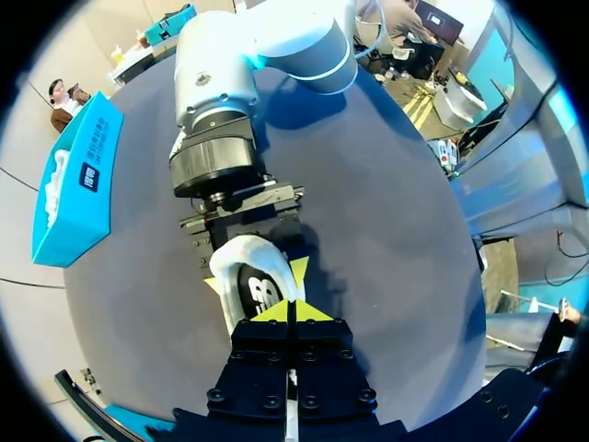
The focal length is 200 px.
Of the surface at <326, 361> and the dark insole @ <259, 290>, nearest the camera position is the surface at <326, 361>.
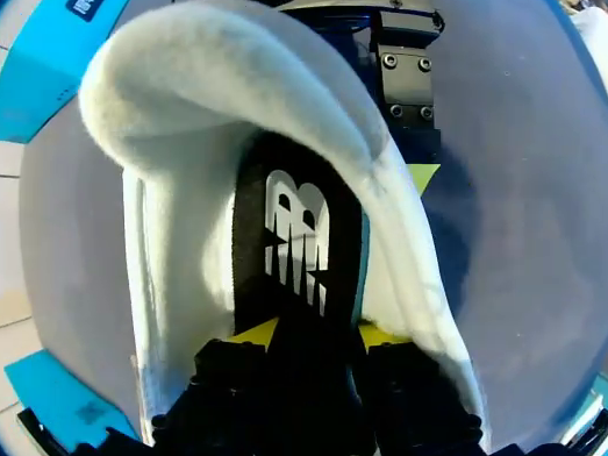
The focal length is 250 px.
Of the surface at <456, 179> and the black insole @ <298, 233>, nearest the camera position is the black insole @ <298, 233>.
